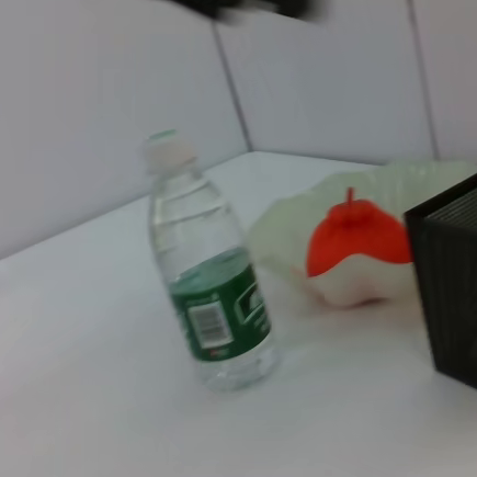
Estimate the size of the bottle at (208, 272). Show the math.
Actual span ≈ 17.8 cm
Edge pixels: (158, 134), (249, 384)
Apparent span = √((249 - 158)² + (384 - 134)²) = 266 px
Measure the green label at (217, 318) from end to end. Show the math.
Actual span ≈ 5.5 cm
Edge pixels: (185, 329), (264, 303)
Apparent span = √((264 - 185)² + (329 - 303)²) = 83 px
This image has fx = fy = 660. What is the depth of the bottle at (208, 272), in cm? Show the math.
Distance = focal length × actual span / apparent span = 660 × 17.8 / 266 = 44.2 cm
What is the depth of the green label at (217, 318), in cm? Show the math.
Distance = focal length × actual span / apparent span = 660 × 5.5 / 83 = 43.7 cm
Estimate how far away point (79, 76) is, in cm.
90.4
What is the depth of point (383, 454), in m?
0.366
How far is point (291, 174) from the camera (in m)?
0.897
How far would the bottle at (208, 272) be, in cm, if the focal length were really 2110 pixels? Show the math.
Distance = focal length × actual span / apparent span = 2110 × 17.8 / 266 = 141.2 cm
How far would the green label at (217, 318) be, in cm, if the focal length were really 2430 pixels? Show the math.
Distance = focal length × actual span / apparent span = 2430 × 5.5 / 83 = 161.0 cm
